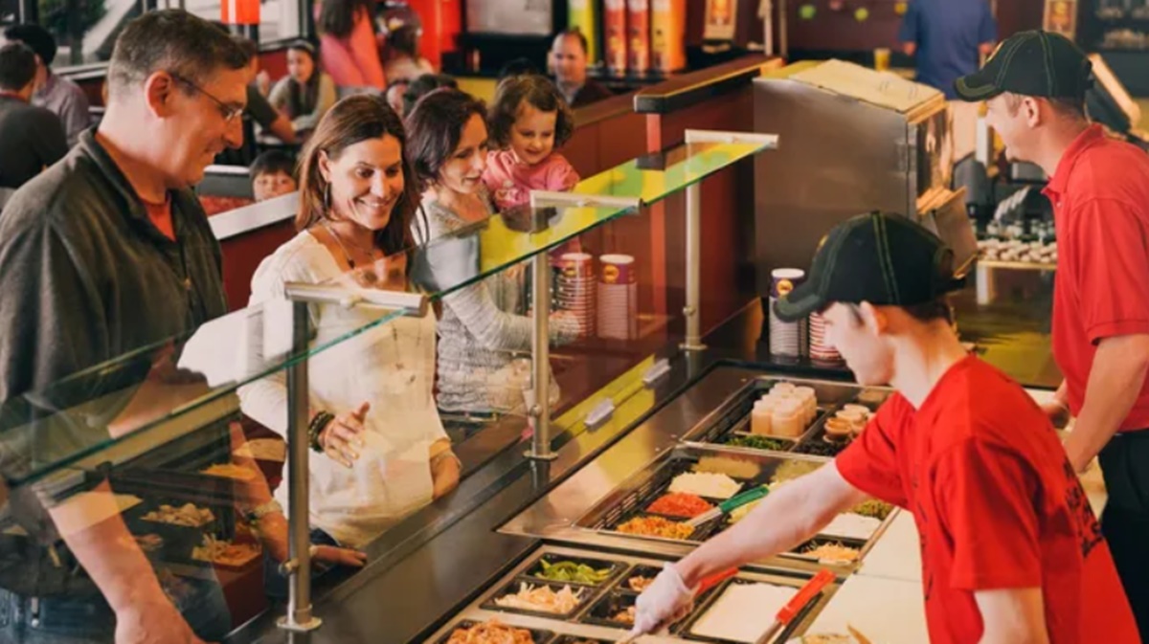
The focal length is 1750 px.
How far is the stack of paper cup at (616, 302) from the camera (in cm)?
457.0
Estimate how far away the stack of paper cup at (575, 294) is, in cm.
427.7
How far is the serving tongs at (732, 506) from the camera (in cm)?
376.2
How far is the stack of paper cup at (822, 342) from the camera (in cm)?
487.5
